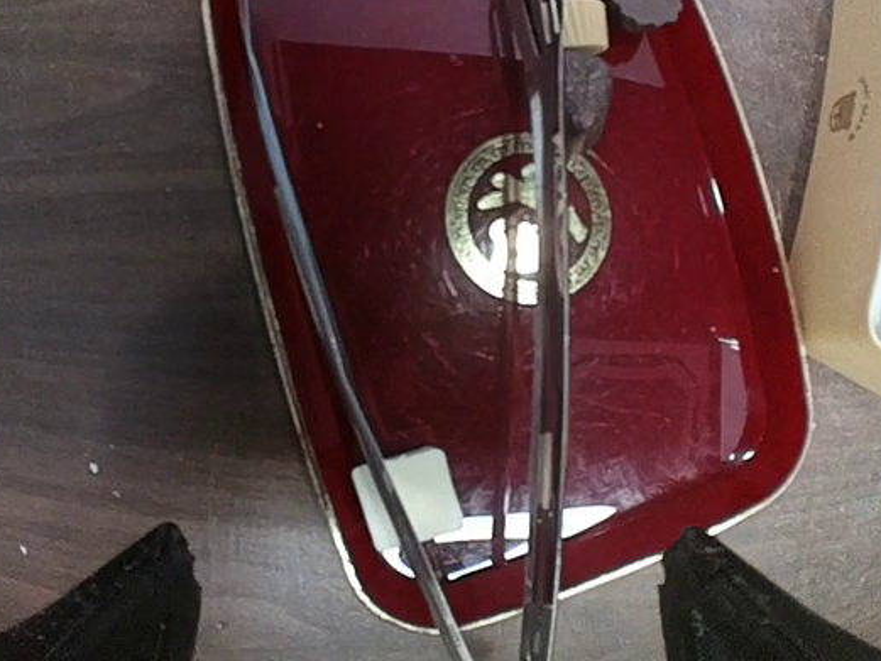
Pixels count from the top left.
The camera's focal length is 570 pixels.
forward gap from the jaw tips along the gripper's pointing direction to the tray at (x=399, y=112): 12 centimetres
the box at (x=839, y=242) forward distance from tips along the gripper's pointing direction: 9 centimetres
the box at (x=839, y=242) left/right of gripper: right
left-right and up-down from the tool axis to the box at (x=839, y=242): right 15 centimetres, up 3 centimetres
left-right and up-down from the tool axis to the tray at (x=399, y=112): left 1 centimetre; up 6 centimetres
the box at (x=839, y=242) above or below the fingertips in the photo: above
